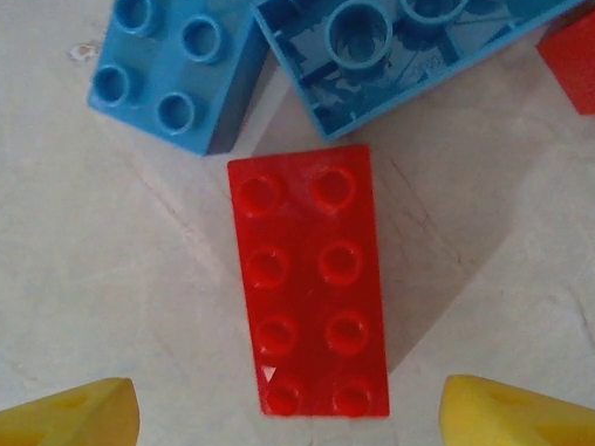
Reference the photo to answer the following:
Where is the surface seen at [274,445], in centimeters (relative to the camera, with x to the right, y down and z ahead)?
(-0.7, 6.6, 13.6)

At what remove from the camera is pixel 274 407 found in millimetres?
108

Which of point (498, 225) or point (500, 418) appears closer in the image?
point (500, 418)

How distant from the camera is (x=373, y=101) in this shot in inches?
4.00

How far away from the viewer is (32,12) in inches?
4.86

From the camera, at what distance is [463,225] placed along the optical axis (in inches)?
4.52

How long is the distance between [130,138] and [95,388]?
0.228 ft

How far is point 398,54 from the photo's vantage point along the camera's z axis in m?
0.10

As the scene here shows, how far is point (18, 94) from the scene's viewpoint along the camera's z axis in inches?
5.07

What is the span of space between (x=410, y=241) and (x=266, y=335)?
0.04 metres

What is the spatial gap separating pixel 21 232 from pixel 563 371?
0.16 m

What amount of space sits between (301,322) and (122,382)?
0.129 ft

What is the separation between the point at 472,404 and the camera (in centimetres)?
8.0

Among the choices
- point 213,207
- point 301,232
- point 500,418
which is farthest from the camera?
point 213,207

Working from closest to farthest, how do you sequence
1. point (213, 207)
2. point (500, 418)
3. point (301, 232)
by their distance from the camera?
point (500, 418) < point (301, 232) < point (213, 207)

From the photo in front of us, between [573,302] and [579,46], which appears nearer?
[579,46]

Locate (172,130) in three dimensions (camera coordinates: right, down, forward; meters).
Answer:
(-0.027, -0.020, 0.098)

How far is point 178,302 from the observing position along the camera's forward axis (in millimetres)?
132

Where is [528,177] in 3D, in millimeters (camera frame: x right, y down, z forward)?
(54, -11, 110)

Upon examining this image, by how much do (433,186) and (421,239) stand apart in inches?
0.53

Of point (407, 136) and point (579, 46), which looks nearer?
point (579, 46)

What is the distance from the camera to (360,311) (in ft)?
0.33

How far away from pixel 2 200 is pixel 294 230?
97 millimetres
